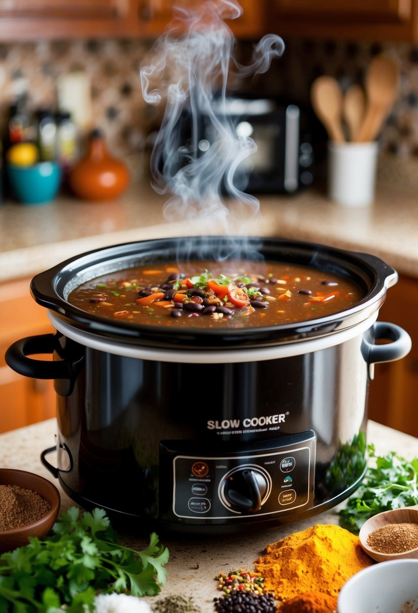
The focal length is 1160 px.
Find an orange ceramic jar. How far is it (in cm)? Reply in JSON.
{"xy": [98, 172], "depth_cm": 237.9}
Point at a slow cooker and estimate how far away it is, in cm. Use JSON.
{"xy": [211, 396], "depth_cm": 119.6}
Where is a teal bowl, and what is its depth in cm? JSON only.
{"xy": [34, 182], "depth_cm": 231.9}
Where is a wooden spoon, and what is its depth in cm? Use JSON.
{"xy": [378, 94], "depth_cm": 237.6}
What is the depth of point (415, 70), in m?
2.488
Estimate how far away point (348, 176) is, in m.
2.434
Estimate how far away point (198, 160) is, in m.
2.362
